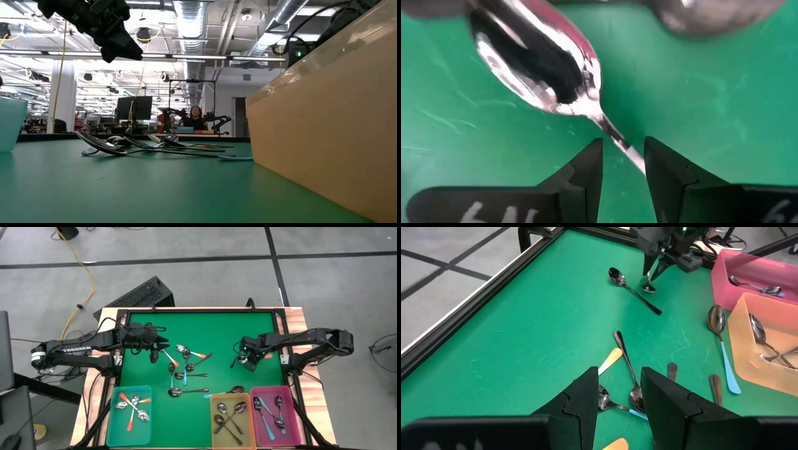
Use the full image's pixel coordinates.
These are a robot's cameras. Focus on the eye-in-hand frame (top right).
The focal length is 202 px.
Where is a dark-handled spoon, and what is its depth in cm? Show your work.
Pixel: (547, 65)
Endpoints: (540, 108), (591, 44)
Size in the image = sqrt((591 - 540)^2 + (108 - 44)^2) = 82 px
True size ≈ 4.2 cm
Depth = focal length * true size / size in the image = 202 * 4.2 / 82 = 10.3 cm
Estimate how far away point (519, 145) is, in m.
0.116
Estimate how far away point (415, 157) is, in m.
0.116
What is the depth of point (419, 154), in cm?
11.5
